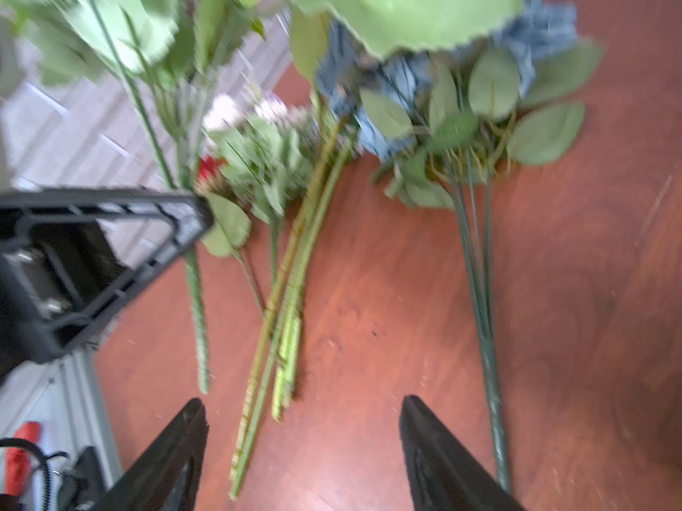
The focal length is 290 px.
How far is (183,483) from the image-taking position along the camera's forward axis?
2.80 inches

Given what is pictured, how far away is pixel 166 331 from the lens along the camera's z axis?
0.383 meters

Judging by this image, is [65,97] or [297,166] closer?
[297,166]

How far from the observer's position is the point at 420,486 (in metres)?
0.089

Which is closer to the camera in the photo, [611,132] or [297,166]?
[611,132]

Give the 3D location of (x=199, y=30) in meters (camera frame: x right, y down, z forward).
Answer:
(-0.060, -0.089, 0.112)

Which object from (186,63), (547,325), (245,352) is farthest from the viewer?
(245,352)

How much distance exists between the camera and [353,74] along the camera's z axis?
28.0 centimetres

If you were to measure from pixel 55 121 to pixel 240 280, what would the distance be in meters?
0.349

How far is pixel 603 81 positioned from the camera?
271 millimetres

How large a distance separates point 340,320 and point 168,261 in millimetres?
188

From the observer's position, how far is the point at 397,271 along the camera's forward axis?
0.909 feet

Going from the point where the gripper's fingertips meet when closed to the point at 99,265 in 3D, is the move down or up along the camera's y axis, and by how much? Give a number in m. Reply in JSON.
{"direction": "up", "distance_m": 0.044}

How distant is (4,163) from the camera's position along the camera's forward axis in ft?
0.365

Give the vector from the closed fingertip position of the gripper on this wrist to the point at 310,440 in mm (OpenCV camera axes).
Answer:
(-13, 101, 155)

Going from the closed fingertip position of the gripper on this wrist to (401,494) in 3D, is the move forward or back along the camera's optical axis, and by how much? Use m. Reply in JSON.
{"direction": "forward", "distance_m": 0.118}

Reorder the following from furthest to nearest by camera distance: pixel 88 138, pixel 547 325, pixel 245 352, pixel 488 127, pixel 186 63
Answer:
pixel 88 138, pixel 245 352, pixel 488 127, pixel 547 325, pixel 186 63

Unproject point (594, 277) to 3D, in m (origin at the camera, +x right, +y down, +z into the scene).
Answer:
(0.167, 0.014, 0.219)

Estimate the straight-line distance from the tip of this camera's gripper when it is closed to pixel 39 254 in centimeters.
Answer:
11.8

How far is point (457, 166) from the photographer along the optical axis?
26.1cm

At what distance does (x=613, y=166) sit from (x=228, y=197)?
1.317 ft

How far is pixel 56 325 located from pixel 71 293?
0.013m

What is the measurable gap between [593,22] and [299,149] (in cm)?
29.3

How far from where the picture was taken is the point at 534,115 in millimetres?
241

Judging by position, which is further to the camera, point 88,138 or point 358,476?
point 88,138

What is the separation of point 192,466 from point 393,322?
0.203m

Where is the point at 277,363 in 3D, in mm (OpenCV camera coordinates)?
(-66, 102, 287)
